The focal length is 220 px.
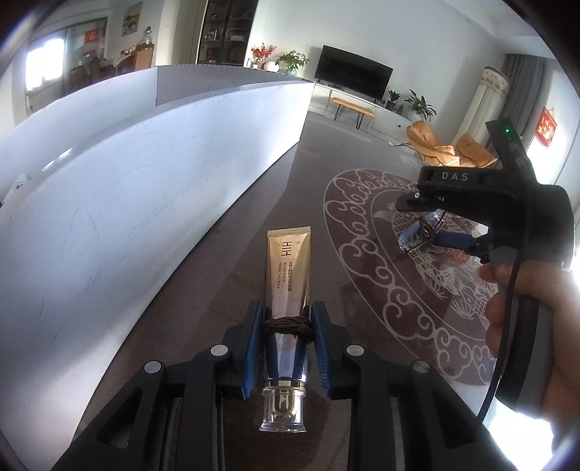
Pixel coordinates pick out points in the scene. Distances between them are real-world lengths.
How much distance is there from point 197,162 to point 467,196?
0.564ft

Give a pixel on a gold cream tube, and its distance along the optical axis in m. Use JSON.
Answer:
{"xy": [288, 265], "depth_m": 0.125}

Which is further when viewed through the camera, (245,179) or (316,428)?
(245,179)

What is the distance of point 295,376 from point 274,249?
0.074 metres

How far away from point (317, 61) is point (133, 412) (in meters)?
3.019

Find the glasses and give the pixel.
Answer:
(413, 237)

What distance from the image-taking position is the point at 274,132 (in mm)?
201

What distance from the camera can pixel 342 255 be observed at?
6.78 inches

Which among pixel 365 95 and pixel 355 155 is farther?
pixel 365 95

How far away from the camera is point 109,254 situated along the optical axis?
0.071 meters

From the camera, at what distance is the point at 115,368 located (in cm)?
8.4

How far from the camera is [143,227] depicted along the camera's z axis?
0.287ft

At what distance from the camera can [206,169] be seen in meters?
0.121

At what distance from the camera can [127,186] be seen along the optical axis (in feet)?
0.221

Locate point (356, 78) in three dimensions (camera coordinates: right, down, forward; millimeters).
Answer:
(844, -2020, 1936)

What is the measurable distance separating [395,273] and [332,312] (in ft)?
0.245

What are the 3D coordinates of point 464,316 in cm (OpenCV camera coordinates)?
(17.5, 6.3, 15.9)

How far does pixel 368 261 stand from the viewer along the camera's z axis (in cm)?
17.5

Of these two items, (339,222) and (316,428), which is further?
(339,222)

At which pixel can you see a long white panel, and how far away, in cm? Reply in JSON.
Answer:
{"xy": [127, 199], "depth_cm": 7.0}
